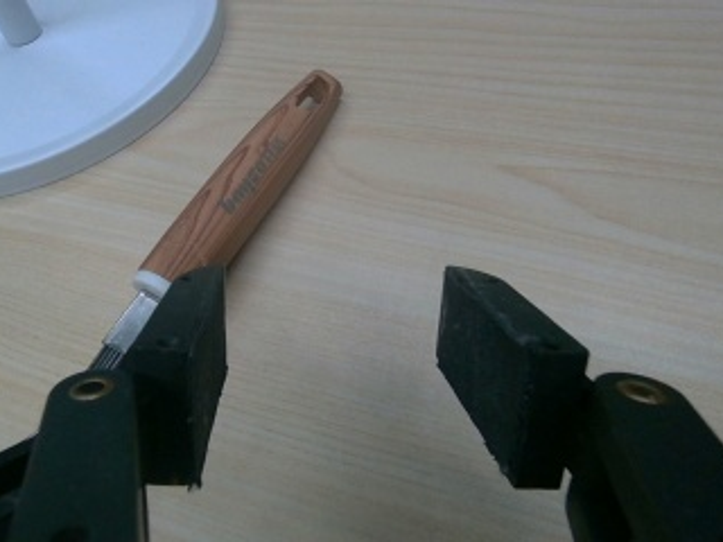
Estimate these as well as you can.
[INFO] grip width for the ribbed wooden handle at (215,222): 2.2 cm.
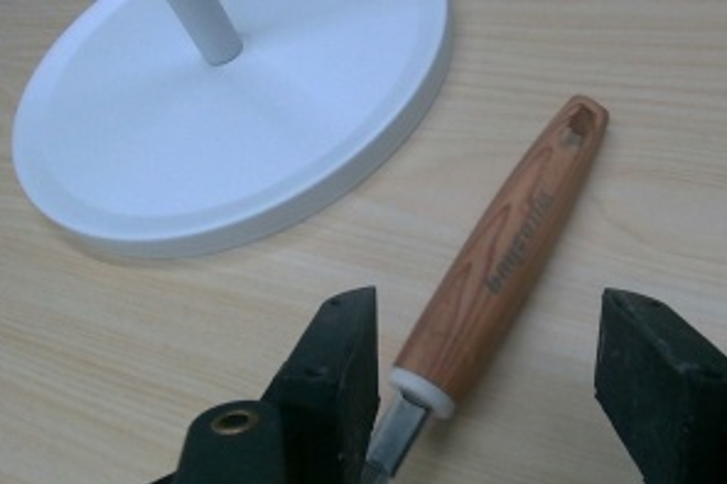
[INFO] grip width for the handle at (482,291): 2.3 cm.
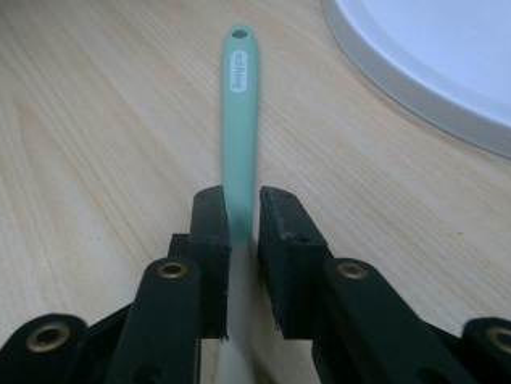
[INFO] grip width for the mint-green utensil handle at (239,52): 1.2 cm.
